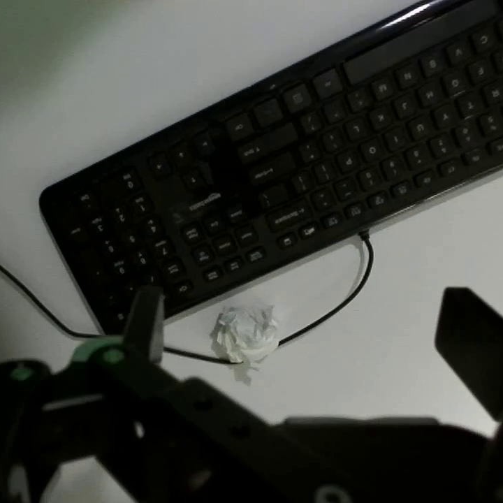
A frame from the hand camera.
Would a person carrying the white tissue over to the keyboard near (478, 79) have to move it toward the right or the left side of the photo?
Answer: right
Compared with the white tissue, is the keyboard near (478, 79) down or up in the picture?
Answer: up
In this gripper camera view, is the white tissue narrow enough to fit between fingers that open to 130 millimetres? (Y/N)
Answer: Y
